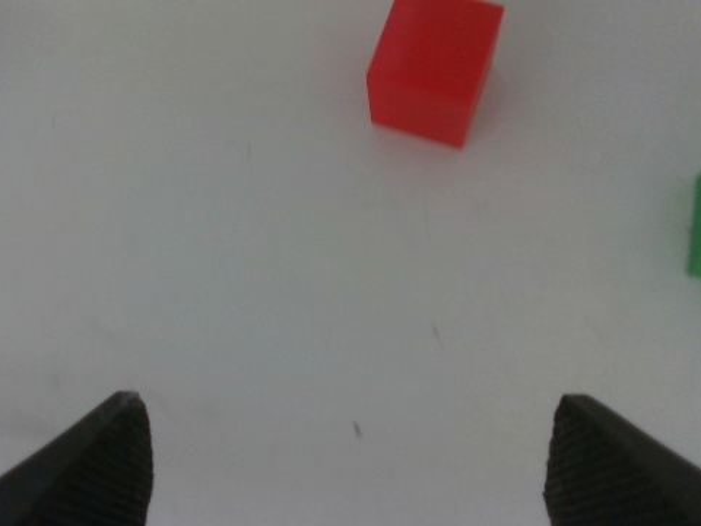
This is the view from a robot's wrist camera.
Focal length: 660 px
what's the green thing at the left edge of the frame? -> The green thing is at the right edge, not the left, and too little of it shows to say what it is.
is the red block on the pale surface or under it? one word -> On
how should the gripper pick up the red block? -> Line the fingers up with two opposite sides of the block and close gently.
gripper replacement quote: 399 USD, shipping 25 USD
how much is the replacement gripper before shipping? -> The replacement gripper is 399 USD before shipping.
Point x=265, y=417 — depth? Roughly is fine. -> 13 inches
